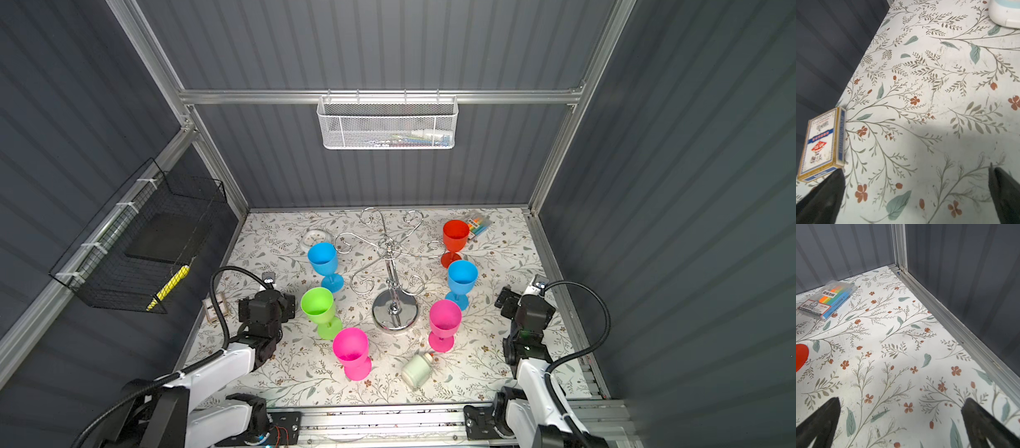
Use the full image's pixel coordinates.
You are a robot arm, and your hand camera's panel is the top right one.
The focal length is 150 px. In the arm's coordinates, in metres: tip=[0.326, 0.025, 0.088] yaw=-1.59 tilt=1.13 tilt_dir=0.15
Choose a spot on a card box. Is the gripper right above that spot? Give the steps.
Card box: at (823, 142)
Spot straight below the gripper: (941, 190)
Gap right in the image ≈ -0.165 m
Gap up in the image ≈ 0.061 m
Image right, in the arm's axes = (cos(yaw), sin(yaw)) = (cos(-1.59), sin(-1.59)) = (-0.019, -1.000)
Image up, in the arm's axes = (-sin(yaw), cos(yaw)) = (1.000, -0.019)
Move = gap right × image right + gap up × image up = -0.165 × (-0.019, -1.000) + 0.061 × (1.000, -0.019) = (0.064, 0.164) m
Goal = tip + move = (0.326, 0.025) + (0.064, 0.164) = (0.390, 0.189) m
Length of the move = √(0.064² + 0.164²) = 0.176 m
Lined up (within 0.02 m)? 0.176 ≥ 0.02, so no
